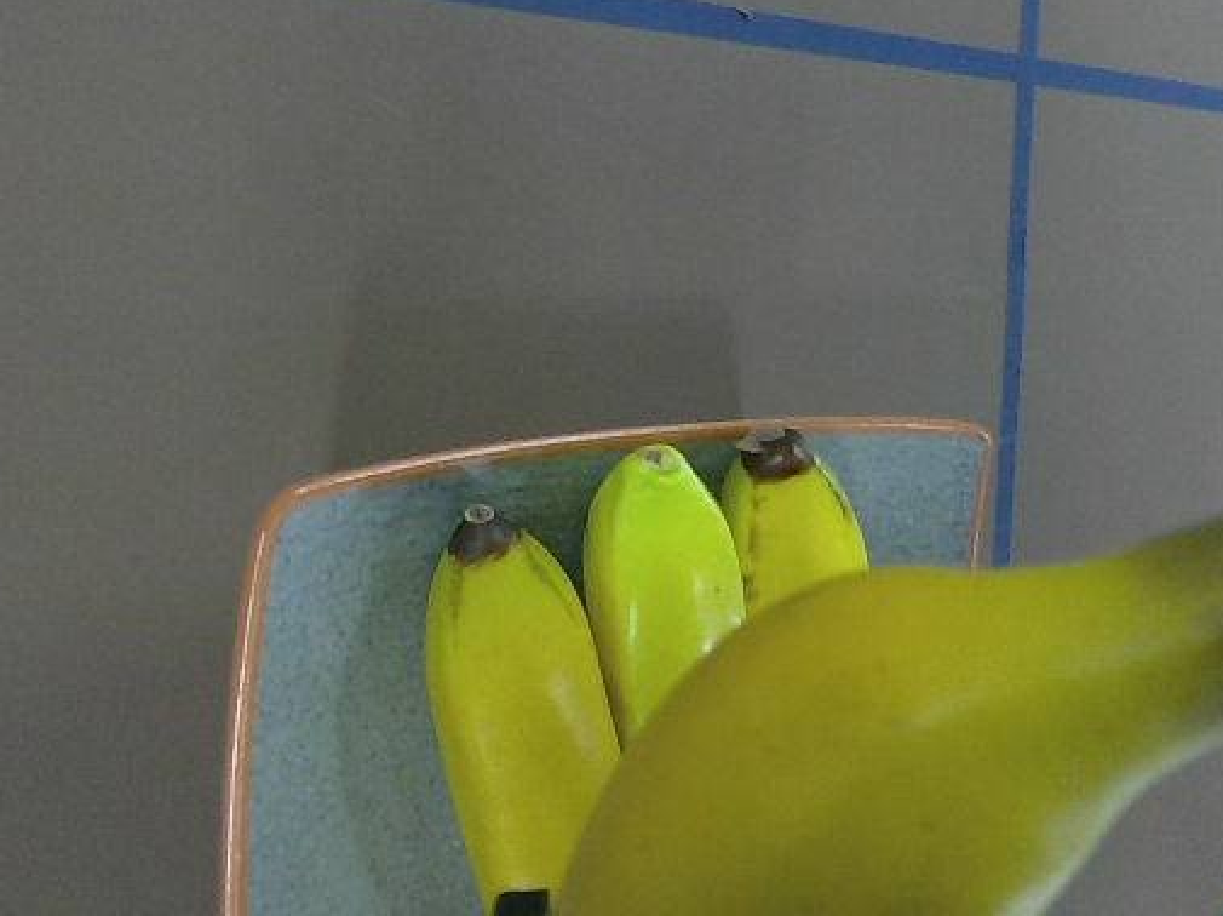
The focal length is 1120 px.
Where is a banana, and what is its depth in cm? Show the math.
Pixel: (514, 684)
Edges: (435, 723), (603, 683)
Size in pixels = √((603 − 435)² + (723 − 683)²) = 173 px
Actual size ≈ 3.5 cm
Depth = focal length × actual size / size in pixels = 1120 × 3.5 / 173 = 22.7 cm
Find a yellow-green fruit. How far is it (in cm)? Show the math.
Pixel: (659, 565)
Edges: (589, 606), (737, 571)
Size in pixels = √((737 − 589)² + (606 − 571)²) = 152 px
Actual size ≈ 3.3 cm
Depth = focal length × actual size / size in pixels = 1120 × 3.3 / 152 = 24.3 cm
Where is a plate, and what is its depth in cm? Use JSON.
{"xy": [337, 825], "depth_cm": 23.6}
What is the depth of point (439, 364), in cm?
29.3
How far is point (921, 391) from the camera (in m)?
0.397
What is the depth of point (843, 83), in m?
0.363
